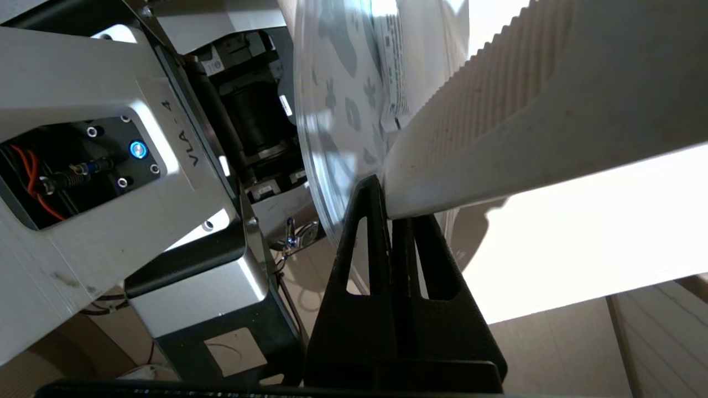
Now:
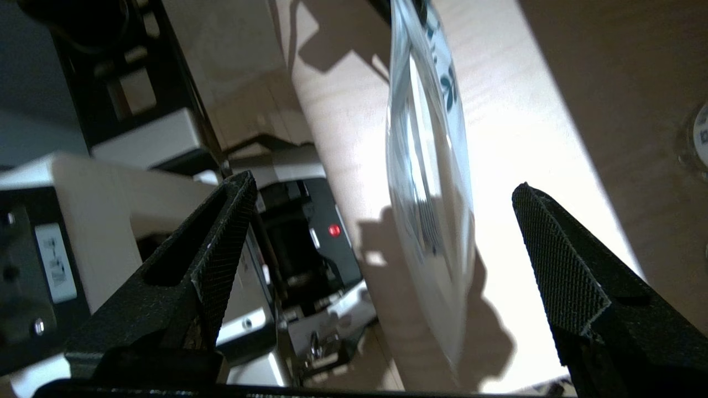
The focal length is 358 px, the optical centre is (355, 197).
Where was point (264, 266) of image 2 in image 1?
[221, 154]
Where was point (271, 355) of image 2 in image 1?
[241, 260]
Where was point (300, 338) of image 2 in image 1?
[277, 214]
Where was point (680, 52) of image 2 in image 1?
out of view
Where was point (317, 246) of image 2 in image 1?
[289, 114]
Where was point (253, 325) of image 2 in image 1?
[215, 227]
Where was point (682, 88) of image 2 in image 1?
out of view
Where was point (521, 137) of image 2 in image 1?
out of view
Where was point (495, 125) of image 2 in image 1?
out of view
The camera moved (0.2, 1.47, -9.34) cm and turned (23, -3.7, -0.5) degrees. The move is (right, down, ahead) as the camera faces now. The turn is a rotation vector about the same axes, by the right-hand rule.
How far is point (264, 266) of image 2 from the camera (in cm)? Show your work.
Same point in image 1: (221, 154)
Lens distortion: small
Without the rotation = (221, 154) rotated by (-23, 3.7, 0.5) degrees = (243, 299)
Shift in y = 299 - 266 = 33 px
Pixels from centre = 299 - 197 = 102 px
Depth = (focal length * move down - pixels from centre * move ahead) / shift = (358 * 1.47 - 102 * (-9.34)) / 33 = (526.26 - (-952.68)) / 33 = 1478.94 / 33 = 44.8 cm
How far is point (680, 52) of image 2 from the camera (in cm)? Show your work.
Same point in image 1: out of view, so can't triangulate
Depth: about 27.8 cm
